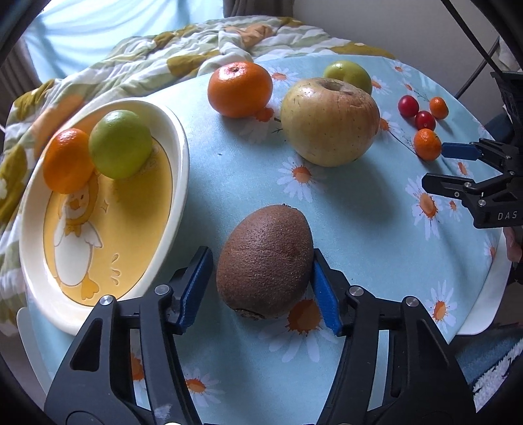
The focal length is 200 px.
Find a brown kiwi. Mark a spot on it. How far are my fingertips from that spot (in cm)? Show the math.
Where the fingertips would meet: at (259, 252), depth ≈ 13.1 cm
Brown kiwi: at (265, 263), depth ≈ 9.0 cm
Forward = object depth - fingertip depth = 9.0 - 13.1 = -4.1 cm
Right of the fingertips ≈ 0.3 cm
Down from the fingertips ≈ -0.5 cm
Distance = √(forward² + right² + down²) = √((-4.1)² + 0.3² + (-0.5)²) = 4.1 cm
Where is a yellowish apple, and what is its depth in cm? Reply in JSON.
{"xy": [328, 123], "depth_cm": 10.6}
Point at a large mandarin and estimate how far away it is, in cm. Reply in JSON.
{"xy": [240, 89], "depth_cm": 14.2}
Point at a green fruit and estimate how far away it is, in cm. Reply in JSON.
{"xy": [120, 149], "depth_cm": 11.0}
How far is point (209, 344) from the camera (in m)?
0.100
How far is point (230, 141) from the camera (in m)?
0.164
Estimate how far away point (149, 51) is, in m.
0.625
